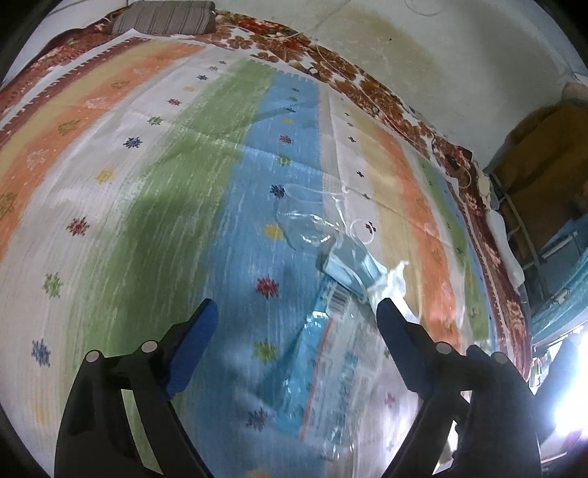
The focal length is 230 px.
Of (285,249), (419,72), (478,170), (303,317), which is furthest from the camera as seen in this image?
(478,170)

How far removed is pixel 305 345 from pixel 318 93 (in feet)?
1.85

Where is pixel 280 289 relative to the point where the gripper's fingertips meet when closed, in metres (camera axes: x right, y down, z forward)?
(-0.015, 0.008, 0.074)

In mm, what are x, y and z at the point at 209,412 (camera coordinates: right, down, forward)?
(-65, 125, 122)

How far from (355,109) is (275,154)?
1.408 feet

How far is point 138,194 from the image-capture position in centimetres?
17.4

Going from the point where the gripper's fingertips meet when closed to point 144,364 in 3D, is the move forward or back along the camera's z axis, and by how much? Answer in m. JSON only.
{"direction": "back", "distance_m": 0.071}

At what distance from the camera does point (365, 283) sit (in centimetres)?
21.3

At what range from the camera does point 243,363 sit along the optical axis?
0.509ft

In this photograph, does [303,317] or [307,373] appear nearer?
[307,373]

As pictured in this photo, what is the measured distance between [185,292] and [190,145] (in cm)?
17.6

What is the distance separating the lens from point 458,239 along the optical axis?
1.650 ft

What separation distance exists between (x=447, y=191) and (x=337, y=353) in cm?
77.7

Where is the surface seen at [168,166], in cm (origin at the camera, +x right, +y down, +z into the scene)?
(-13.9, -8.2, 20.5)

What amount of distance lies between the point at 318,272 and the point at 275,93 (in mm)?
383

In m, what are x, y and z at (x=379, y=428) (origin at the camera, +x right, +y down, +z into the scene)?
(0.085, 0.193, 0.165)

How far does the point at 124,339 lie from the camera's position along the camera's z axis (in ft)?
0.39

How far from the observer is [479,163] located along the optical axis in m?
0.95

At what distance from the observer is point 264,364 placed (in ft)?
0.53

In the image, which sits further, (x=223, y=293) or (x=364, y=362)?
(x=364, y=362)

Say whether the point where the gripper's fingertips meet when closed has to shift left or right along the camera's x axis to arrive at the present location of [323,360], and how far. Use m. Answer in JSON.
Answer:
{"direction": "right", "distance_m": 0.024}

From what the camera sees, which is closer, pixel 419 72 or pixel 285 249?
pixel 285 249

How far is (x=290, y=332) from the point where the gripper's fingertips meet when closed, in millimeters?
72

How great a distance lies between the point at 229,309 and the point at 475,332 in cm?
50.0

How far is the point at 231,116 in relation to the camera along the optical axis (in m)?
0.29

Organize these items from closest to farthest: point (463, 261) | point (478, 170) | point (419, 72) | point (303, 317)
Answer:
1. point (303, 317)
2. point (463, 261)
3. point (419, 72)
4. point (478, 170)

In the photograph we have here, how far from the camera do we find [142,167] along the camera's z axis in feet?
0.61
